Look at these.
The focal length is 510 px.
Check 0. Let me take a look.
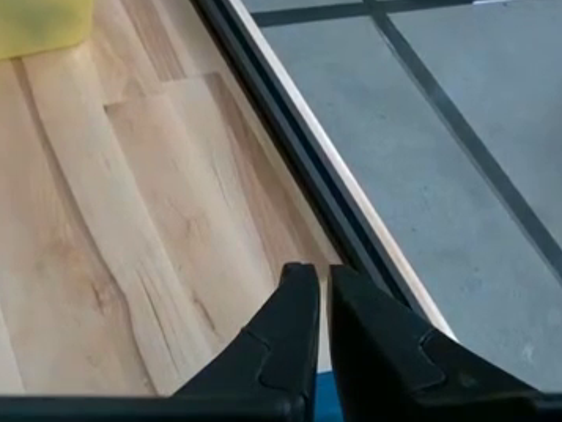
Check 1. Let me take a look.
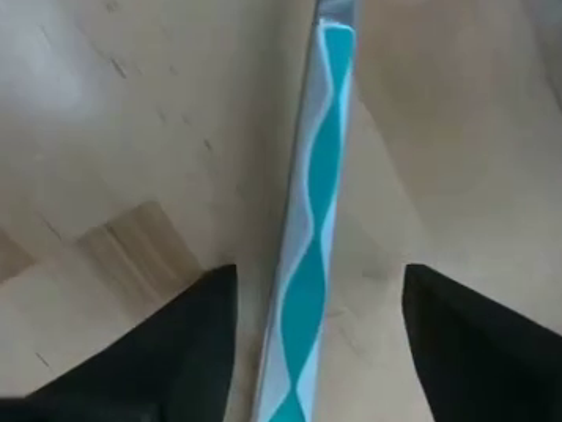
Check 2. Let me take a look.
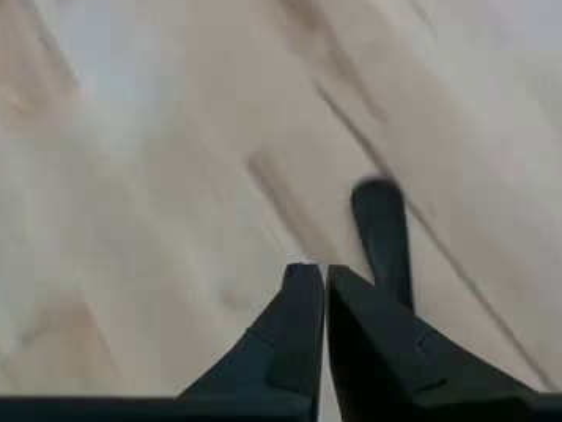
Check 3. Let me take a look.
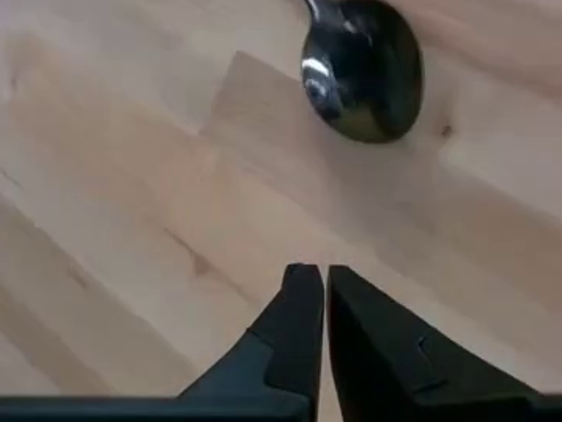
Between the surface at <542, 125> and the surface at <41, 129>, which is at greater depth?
surface at <41, 129>

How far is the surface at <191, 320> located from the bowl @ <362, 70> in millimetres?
136

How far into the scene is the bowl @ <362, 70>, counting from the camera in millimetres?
165

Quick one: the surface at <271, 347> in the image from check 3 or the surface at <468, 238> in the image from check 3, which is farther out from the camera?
surface at <468, 238> in the image from check 3

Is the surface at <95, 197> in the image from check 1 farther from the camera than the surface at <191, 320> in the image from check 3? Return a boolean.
False

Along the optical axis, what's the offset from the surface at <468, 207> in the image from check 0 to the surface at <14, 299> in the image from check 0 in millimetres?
-1224

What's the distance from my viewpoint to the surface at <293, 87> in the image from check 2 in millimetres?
221

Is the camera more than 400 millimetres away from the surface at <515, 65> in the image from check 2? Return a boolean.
False

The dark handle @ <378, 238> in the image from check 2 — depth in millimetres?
198

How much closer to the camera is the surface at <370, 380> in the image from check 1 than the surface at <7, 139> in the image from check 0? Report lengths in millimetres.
185

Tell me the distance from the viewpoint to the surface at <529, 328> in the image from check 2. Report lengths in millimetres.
181

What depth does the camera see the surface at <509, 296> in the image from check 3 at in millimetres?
173

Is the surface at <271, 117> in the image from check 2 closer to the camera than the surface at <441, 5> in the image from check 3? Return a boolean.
False

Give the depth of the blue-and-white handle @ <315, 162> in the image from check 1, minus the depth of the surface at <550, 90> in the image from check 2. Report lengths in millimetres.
-113

